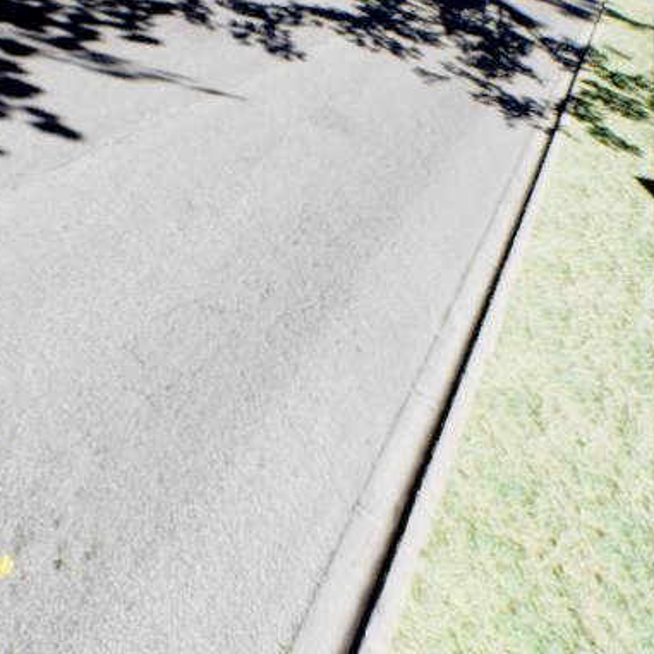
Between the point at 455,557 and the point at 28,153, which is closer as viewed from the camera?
the point at 455,557

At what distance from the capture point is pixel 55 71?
234 inches

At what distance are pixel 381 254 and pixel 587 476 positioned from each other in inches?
113

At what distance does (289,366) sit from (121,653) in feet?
7.86

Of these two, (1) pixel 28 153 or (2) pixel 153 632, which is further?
(1) pixel 28 153

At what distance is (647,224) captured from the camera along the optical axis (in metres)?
9.66

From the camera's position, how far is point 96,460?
3708 mm

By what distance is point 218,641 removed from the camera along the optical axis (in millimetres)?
3490

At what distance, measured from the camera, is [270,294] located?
17.4ft

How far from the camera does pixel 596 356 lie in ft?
22.1

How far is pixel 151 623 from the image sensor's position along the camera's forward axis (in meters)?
3.37

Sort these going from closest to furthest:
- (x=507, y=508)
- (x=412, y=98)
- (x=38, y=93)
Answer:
(x=507, y=508)
(x=38, y=93)
(x=412, y=98)

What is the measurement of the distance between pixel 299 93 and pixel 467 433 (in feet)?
18.0

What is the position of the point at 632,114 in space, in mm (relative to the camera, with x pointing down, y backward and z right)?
(-5062, -13441, 7034)

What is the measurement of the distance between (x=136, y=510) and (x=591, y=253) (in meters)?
7.09

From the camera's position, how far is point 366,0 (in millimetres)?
11907

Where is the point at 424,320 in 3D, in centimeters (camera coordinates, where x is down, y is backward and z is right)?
(-11, -606, 99)

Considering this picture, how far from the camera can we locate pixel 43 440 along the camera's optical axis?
3616 millimetres

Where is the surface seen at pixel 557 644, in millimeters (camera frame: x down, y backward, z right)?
(2140, -4385, 1529)

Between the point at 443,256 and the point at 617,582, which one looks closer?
the point at 617,582

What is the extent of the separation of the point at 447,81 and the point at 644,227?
4.29 m

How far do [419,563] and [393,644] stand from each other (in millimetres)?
573

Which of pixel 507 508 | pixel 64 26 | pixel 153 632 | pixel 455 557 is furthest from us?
pixel 64 26
